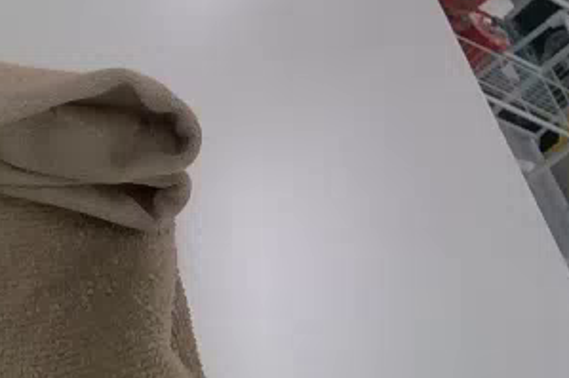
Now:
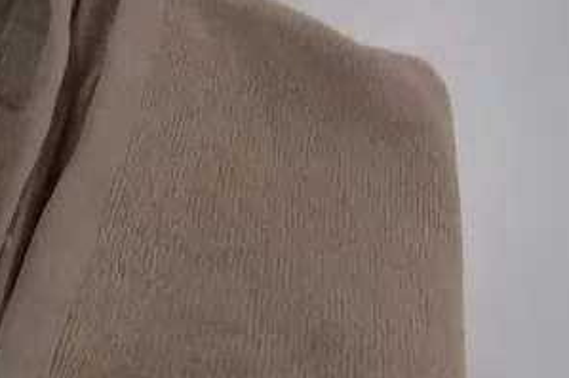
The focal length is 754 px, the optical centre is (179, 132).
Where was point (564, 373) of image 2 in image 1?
out of view
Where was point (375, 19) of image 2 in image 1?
[268, 275]
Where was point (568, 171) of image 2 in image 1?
out of view
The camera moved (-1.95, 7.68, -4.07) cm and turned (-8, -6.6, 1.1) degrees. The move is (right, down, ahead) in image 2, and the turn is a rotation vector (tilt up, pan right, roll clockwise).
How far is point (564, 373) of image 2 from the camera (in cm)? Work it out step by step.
Match in image 1: out of view, so can't triangulate
Depth by eye ≈ 30.7 cm
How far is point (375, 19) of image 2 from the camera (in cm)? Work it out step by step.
Match in image 1: (268, 275)
Lens distortion: small
Corrected for the turn = (268, 275) rotated by (8, 6.6, -1.1) degrees = (357, 167)
Parallax in y = 167 - 19 = 148 px
Pixels from centre = 167 - 132 = 35 px
Depth = (focal length × move down - pixels from centre × move ahead) / parallax = (754 × 7.68 - 35 × (-4.07)) / 148 = (5790.72 - (-142.45)) / 148 = 5933.17 / 148 = 40.1 cm
